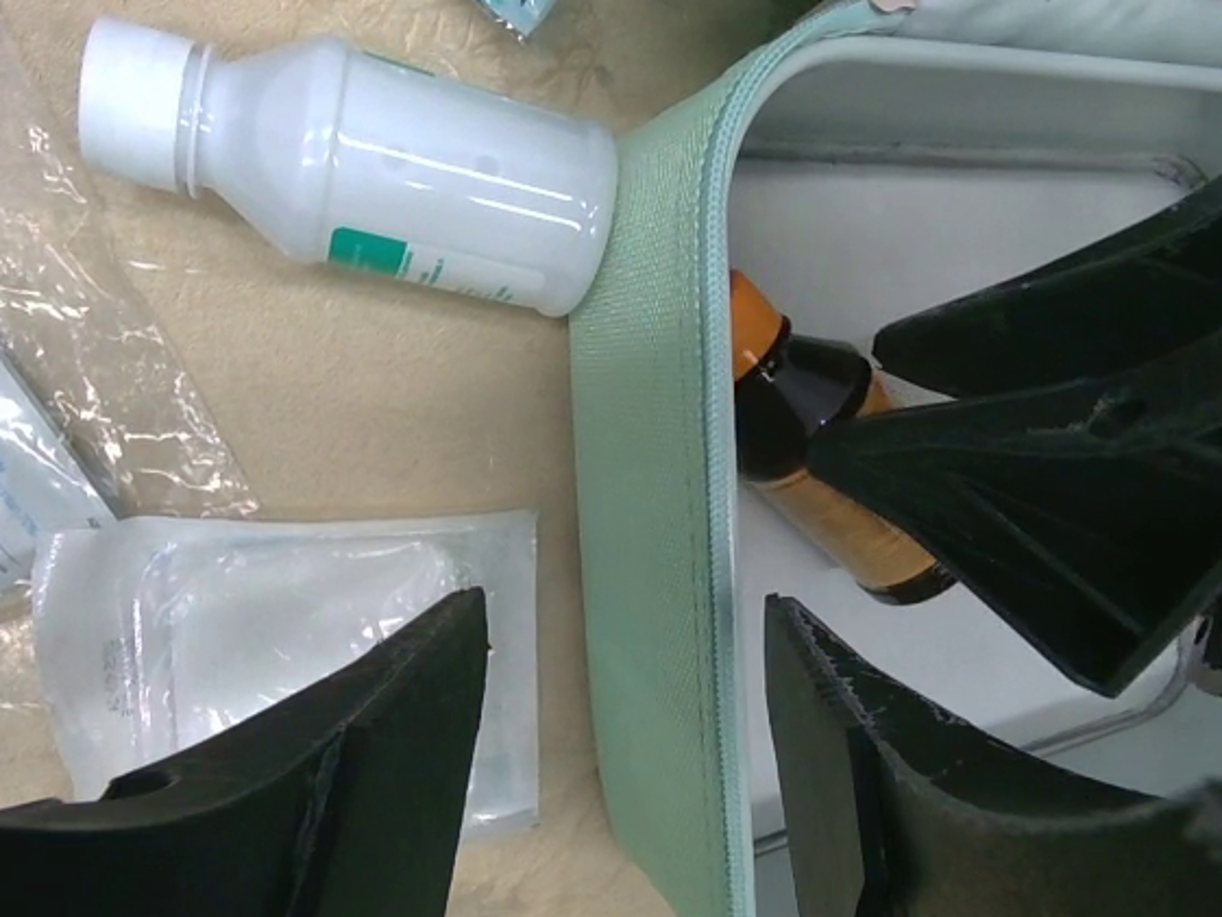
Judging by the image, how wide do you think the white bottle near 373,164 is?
Around 4.2 cm.
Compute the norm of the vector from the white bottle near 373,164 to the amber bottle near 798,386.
Around 10.2 cm.
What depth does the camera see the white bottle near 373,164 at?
Around 16.2 cm.
